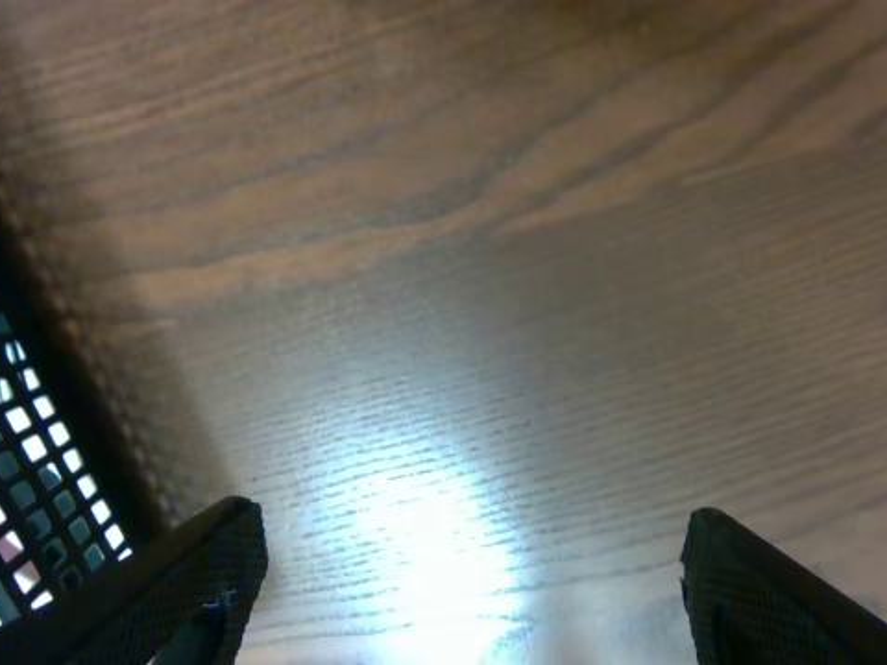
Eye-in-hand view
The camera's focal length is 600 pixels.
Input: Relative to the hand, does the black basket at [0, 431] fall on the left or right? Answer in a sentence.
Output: That's left.
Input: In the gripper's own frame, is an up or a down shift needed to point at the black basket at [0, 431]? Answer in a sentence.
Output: Move down.
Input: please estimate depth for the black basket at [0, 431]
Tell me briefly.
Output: Depth: 21.6 centimeters.
